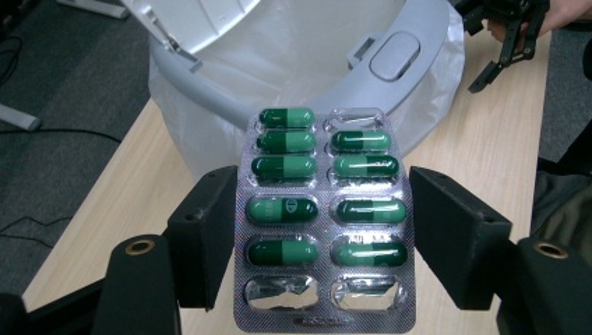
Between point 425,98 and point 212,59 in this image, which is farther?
point 212,59

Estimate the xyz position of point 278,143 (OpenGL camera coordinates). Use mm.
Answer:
(-5, 8, -92)

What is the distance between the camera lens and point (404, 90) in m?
0.19

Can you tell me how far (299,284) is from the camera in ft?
0.26

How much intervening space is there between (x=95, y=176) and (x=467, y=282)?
1529mm

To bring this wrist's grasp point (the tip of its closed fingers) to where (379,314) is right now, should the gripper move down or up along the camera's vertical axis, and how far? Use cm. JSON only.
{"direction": "down", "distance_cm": 3.1}

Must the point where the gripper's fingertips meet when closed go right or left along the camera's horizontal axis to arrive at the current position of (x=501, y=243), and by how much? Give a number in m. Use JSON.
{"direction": "right", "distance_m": 0.035}

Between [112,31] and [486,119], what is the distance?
189.1cm

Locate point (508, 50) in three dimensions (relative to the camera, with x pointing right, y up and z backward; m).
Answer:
(0.250, 0.137, -0.353)

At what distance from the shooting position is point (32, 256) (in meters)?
1.20

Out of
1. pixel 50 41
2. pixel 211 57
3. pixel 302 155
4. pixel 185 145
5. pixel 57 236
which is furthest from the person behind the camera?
pixel 50 41

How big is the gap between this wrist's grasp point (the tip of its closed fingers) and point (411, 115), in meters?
0.12

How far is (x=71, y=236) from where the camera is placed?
44.8cm

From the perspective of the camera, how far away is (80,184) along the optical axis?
4.246 feet

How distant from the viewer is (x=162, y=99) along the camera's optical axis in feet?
0.76

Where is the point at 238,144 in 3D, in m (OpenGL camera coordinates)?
(-0.038, 0.015, -0.198)

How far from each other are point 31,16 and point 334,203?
98.96 inches

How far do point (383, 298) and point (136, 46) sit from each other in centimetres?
184.9

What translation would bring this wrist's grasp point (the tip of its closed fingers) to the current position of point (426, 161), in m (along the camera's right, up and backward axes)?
(0.173, 0.017, -0.309)

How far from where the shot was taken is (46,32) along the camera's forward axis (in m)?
1.72

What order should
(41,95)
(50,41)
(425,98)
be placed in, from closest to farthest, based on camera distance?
(425,98) < (41,95) < (50,41)

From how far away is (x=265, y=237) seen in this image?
8.2 cm

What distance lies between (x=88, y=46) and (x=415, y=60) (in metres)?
1.96

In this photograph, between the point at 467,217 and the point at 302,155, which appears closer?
the point at 467,217

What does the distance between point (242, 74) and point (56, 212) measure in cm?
138.1

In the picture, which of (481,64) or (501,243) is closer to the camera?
(501,243)

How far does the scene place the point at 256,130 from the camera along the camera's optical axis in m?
0.10
